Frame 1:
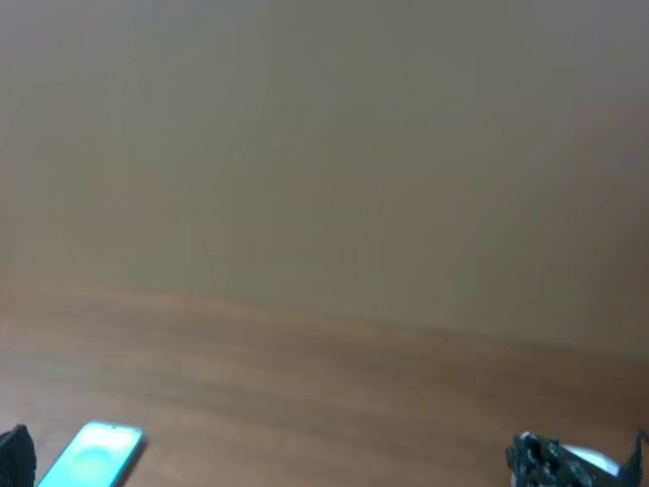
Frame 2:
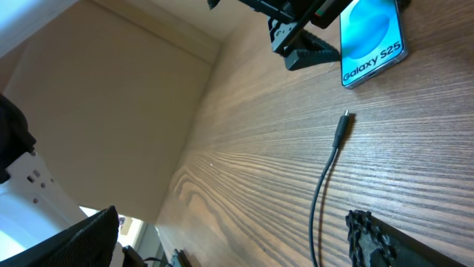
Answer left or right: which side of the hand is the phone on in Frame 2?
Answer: Right
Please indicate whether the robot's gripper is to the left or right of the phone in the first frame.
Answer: Right
